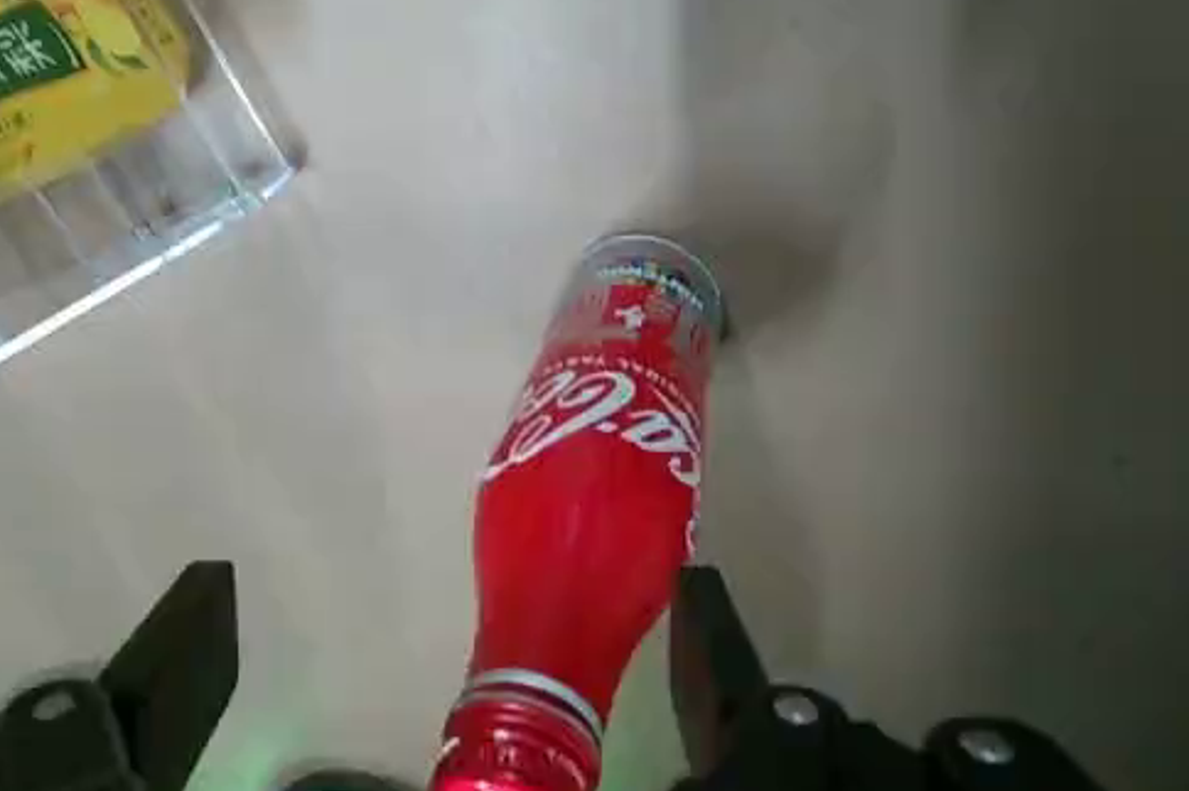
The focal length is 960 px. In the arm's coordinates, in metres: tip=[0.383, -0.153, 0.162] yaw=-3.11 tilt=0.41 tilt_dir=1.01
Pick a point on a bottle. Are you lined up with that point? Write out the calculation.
Bottle: at (590, 472)
Spot straight below the gripper: (614, 213)
Offset right in the image ≈ 0.013 m (measured parallel to the ground, though from here the point appears left of the landing spot)
Offset up in the image ≈ -0.014 m
Image right, in the arm's axes = (cos(yaw), sin(yaw)) = (cos(-3.11), sin(-3.11)) = (-1.000, -0.032)
Image up, in the arm's axes = (-sin(yaw), cos(yaw)) = (0.032, -1.000)
Move = offset right × image right + offset up × image up = 0.013 × (-1.000, -0.032) + (-0.014) × (0.032, -1.000) = (-0.013, 0.014) m
Goal = tip + move = (0.383, -0.153) + (-0.013, 0.014) = (0.370, -0.139) m
Length of the move = √((-0.013)² + 0.014²) = 0.019 m
Lined up (within 0.02 m)? 0.019 < 0.02, so yes
